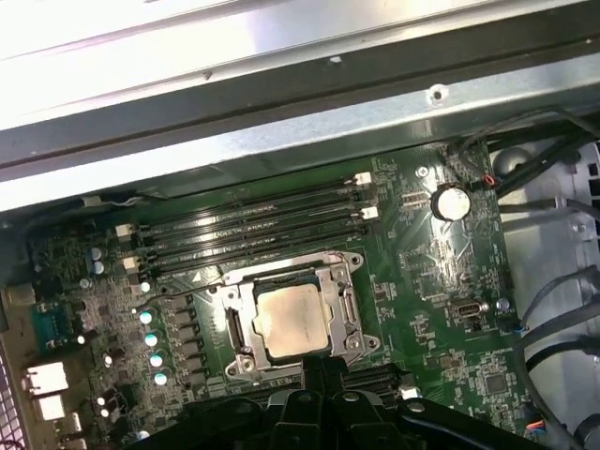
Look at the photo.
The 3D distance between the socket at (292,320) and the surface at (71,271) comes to 0.151 meters.
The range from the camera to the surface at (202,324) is 0.246 meters.
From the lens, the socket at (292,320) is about 0.237 meters away.
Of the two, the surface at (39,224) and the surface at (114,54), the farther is the surface at (114,54).
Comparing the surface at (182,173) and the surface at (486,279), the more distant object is the surface at (486,279).
